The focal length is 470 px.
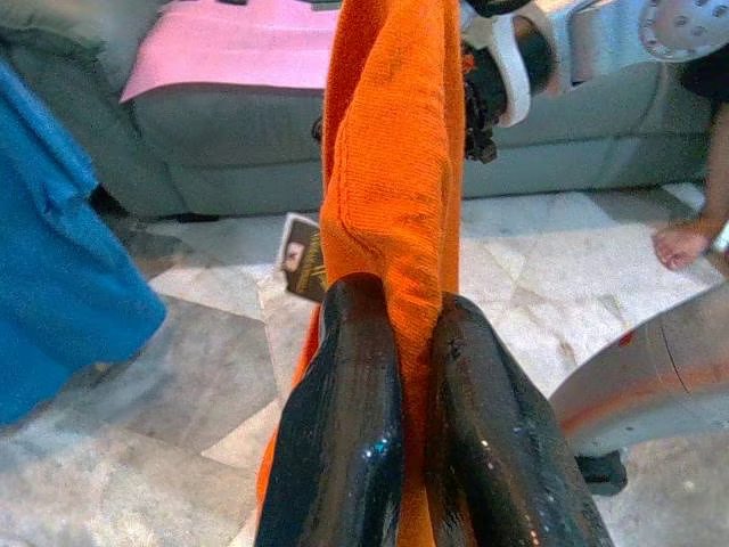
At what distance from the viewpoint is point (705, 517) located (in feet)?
2.392

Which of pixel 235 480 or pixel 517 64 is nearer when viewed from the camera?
pixel 517 64

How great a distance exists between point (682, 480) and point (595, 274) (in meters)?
0.465

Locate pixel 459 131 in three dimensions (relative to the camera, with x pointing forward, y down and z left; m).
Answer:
(0.104, -0.032, -0.021)

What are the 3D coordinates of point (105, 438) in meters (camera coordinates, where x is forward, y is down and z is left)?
(0.811, 0.297, 0.464)

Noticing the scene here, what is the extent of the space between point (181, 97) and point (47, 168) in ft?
0.976

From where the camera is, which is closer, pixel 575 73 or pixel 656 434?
pixel 575 73

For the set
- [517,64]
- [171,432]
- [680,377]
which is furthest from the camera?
[171,432]

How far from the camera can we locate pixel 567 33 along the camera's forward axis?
0.267 metres

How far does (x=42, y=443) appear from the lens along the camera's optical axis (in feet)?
2.636

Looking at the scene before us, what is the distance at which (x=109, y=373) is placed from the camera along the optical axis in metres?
0.891

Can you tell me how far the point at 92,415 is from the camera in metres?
0.837

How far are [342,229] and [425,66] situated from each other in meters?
0.035

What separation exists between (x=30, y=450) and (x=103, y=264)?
364 mm

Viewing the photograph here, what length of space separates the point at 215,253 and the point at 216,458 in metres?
0.486

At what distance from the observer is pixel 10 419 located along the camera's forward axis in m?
0.803

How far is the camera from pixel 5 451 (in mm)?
796

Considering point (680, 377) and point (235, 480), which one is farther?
point (235, 480)

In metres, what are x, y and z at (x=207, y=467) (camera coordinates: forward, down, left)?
(0.780, 0.336, 0.270)

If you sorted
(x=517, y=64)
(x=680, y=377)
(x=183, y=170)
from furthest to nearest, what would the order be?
(x=183, y=170) → (x=680, y=377) → (x=517, y=64)

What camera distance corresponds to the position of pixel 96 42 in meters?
0.797

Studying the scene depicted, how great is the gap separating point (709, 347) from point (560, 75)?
0.723 ft

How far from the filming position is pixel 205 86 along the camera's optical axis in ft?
2.707
